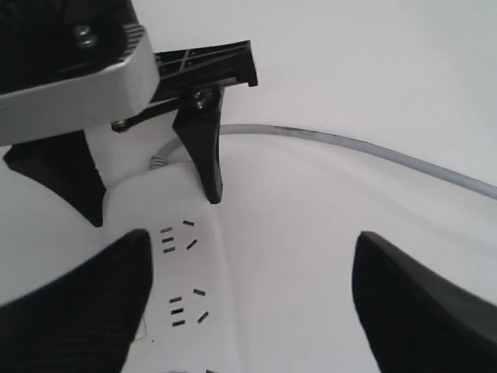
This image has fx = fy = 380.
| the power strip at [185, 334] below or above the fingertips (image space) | below |
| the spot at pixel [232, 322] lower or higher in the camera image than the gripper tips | lower |
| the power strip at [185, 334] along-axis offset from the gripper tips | 2.8 inches |
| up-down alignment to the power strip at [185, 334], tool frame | down by 3.5 inches |
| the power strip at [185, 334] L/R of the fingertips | left |
